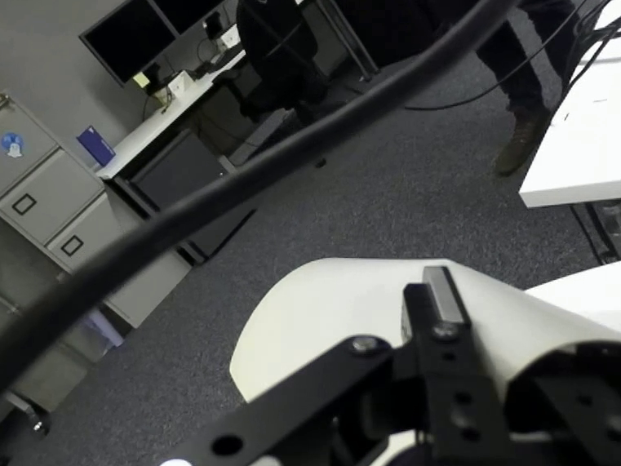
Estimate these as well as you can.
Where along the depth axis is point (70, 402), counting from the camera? ~3.0 m
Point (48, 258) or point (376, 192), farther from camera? point (48, 258)
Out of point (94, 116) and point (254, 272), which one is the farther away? point (94, 116)
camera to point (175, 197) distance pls ~3.1 m
